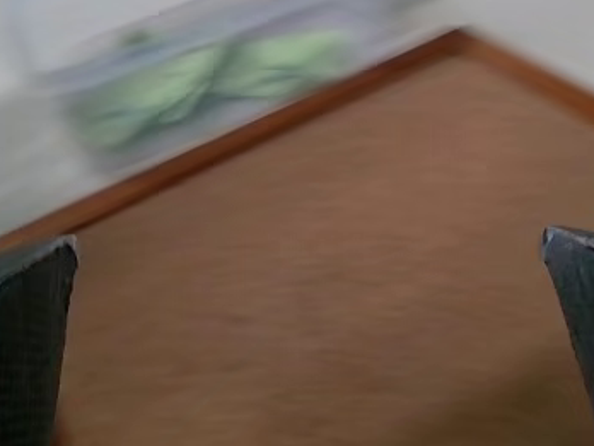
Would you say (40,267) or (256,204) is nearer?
(40,267)

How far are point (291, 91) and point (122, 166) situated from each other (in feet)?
0.321

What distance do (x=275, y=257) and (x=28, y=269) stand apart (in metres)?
0.188

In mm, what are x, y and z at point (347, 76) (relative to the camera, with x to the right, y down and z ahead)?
(26, -76, 348)

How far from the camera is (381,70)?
347 mm

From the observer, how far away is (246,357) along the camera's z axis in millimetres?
232

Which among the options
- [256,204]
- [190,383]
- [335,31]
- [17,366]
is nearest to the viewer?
[17,366]

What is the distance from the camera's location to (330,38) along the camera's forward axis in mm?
391

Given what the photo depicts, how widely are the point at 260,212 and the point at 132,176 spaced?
0.228 feet

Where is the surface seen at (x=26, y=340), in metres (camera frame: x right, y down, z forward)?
(-0.031, 0.014, 0.077)

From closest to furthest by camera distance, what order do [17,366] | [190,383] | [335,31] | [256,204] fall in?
[17,366], [190,383], [256,204], [335,31]

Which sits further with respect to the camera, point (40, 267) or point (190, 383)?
point (190, 383)

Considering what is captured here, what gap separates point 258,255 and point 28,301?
0.190 meters

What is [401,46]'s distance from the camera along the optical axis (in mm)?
383

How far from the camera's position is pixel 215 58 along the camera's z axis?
15.26 inches

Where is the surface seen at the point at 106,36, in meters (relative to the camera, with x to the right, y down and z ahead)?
(-0.123, -0.120, 0.427)

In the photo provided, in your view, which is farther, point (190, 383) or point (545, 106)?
point (545, 106)

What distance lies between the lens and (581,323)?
9.5 centimetres

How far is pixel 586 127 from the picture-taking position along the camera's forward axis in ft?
0.968

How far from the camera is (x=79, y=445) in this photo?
0.217m

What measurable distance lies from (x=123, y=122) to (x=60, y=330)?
28.9cm

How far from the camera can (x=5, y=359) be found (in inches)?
2.79

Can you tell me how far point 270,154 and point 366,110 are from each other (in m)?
0.053
